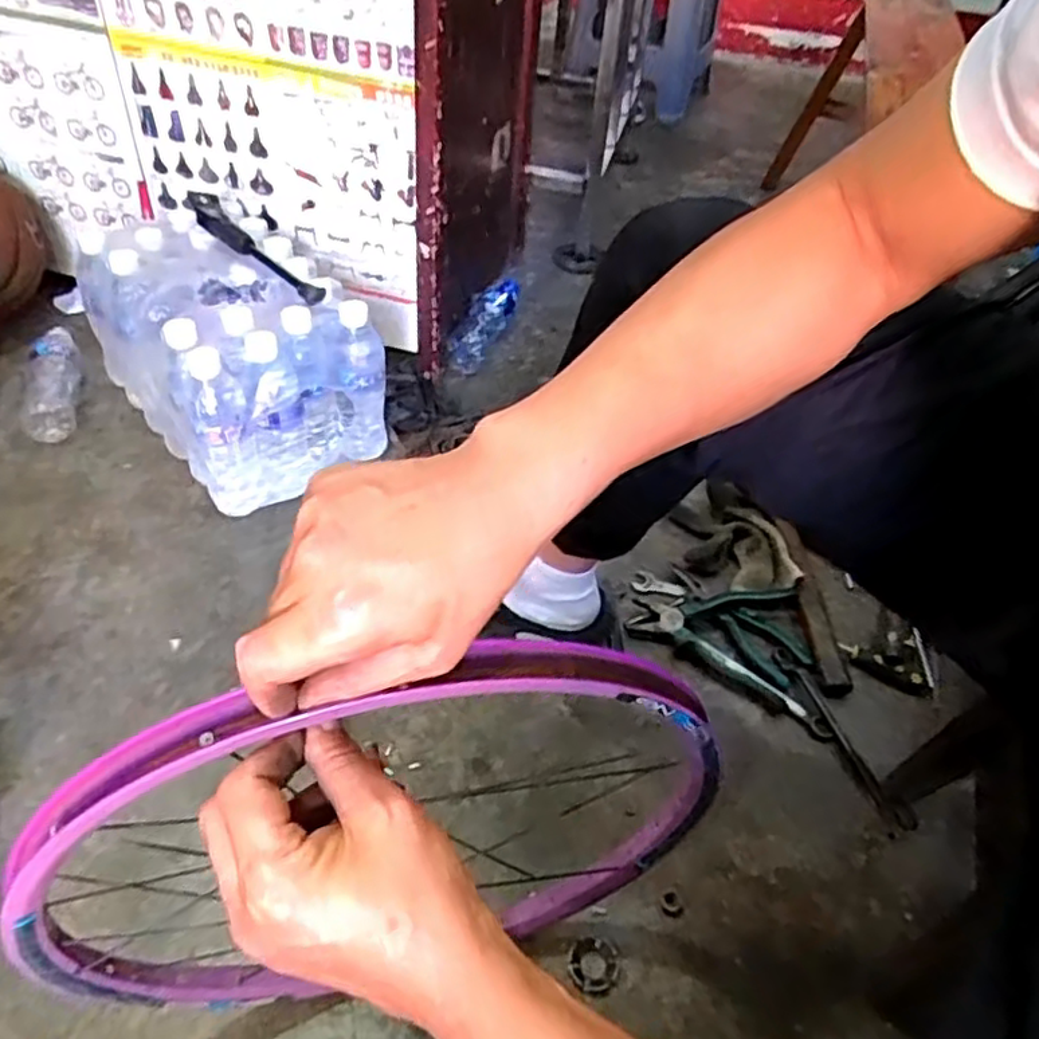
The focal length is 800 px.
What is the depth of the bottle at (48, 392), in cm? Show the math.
Opposite edges: (60, 326), (46, 444)
True span ≈ 15.9 cm
Span in pixels = √((60 - 46)² + (444 - 326)²) = 119 px
Distance from the camera = focal length · true span / span in pixels = 800 · 15.9 / 119 = 106.9 cm
